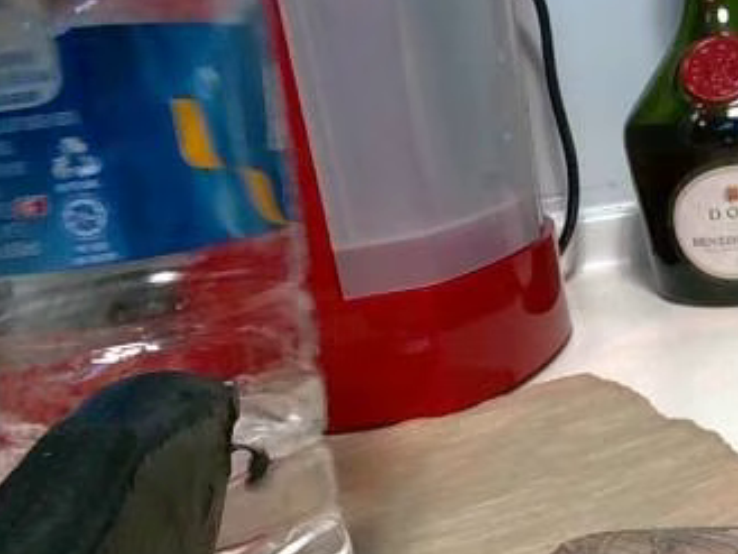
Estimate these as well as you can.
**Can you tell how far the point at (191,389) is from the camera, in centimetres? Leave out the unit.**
8.9

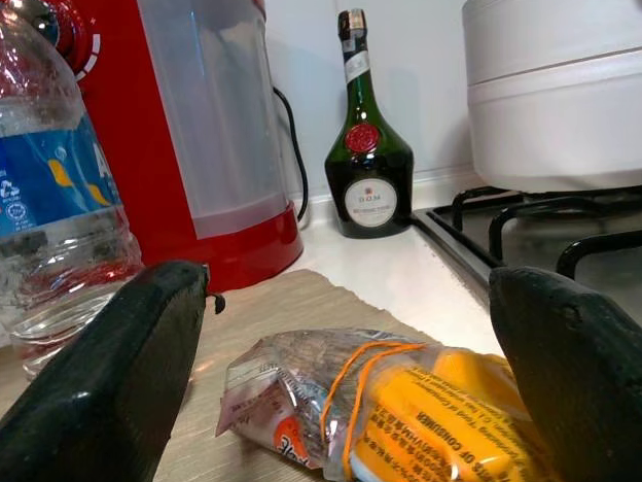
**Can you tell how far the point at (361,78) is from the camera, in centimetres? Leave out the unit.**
45.8

